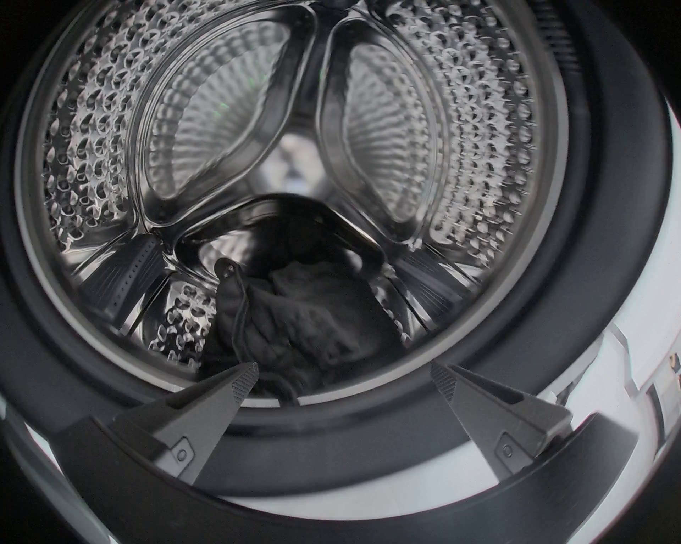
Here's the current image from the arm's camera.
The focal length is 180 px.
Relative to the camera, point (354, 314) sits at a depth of 0.178 m.
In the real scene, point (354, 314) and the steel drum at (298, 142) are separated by 0.210 m, point to point.
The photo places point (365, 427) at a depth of 0.109 m.
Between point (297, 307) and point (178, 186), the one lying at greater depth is point (178, 186).
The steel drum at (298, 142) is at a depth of 0.194 m.
